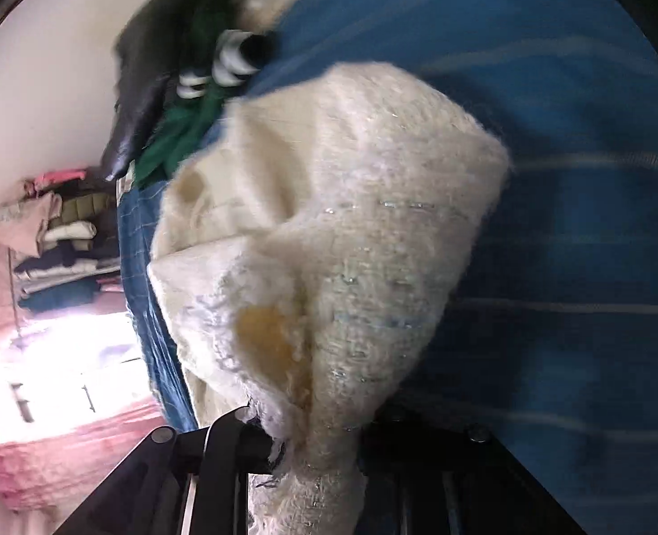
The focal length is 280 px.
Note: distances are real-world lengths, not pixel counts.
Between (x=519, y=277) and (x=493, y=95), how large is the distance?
0.270 feet

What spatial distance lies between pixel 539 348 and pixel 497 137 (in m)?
0.09

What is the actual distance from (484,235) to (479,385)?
0.07 m

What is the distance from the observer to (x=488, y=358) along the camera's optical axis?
4.26 inches

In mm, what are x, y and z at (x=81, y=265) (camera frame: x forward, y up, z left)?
(1232, 58, 1550)

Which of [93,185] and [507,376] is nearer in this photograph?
[507,376]

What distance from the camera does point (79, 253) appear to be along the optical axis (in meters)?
1.24

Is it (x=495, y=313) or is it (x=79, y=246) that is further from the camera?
(x=79, y=246)

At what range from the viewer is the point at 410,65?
0.11 m

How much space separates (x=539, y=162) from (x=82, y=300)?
209.9cm

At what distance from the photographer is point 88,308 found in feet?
4.39

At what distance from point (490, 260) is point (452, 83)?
8.6 centimetres

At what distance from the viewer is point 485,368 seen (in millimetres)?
109

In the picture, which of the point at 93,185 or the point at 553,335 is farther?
the point at 93,185

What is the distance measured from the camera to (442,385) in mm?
124

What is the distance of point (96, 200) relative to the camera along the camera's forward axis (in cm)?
131.5

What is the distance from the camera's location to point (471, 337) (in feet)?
0.37

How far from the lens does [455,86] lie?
102 millimetres

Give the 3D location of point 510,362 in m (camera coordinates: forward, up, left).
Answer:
(0.101, -0.041, -0.083)

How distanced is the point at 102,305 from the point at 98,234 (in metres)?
0.50

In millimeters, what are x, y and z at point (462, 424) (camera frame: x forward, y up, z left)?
(116, -79, -71)
